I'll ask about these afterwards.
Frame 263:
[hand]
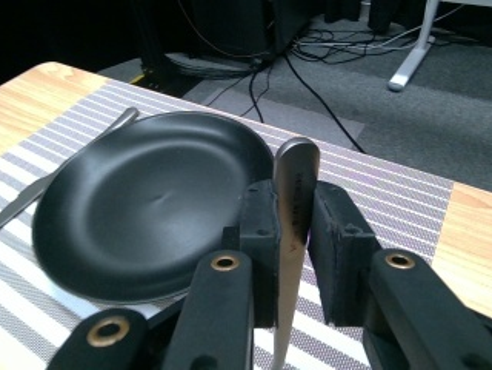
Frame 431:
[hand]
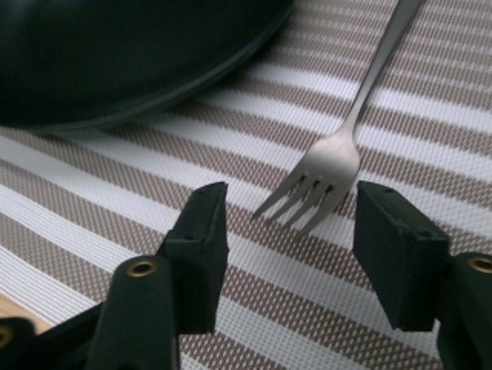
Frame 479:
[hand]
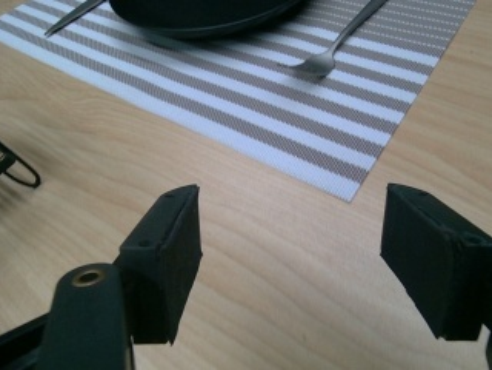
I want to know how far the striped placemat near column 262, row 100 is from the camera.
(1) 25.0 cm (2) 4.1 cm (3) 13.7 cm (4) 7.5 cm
(1)
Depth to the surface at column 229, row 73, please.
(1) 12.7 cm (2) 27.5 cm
(2)
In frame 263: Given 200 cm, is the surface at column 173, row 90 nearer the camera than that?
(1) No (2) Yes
(2)
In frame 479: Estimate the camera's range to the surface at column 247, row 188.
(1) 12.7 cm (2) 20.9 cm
(2)
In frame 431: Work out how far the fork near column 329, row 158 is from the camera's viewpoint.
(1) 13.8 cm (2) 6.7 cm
(1)
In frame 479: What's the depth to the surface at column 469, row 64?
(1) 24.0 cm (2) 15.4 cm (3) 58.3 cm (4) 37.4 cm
(1)
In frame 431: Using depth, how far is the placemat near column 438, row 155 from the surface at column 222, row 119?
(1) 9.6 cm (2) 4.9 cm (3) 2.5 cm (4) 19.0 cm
(1)
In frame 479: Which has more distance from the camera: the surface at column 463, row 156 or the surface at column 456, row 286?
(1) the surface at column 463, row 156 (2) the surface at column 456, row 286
(1)
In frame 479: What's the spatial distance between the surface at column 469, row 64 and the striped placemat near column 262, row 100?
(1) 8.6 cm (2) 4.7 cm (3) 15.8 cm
(3)
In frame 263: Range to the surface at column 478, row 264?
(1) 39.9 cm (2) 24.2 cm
(2)
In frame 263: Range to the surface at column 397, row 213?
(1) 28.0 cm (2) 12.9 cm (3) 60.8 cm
(1)
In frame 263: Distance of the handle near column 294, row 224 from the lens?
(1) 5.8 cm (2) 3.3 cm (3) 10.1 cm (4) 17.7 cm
(3)
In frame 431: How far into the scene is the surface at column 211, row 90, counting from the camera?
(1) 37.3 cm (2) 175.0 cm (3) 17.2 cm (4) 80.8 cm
(3)
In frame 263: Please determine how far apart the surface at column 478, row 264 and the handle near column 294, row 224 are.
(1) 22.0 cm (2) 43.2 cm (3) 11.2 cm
(1)
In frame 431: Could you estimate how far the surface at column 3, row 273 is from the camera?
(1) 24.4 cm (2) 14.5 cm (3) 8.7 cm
(2)
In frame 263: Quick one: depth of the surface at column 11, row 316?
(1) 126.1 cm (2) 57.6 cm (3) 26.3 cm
(3)
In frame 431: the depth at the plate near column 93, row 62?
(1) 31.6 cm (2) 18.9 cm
(2)
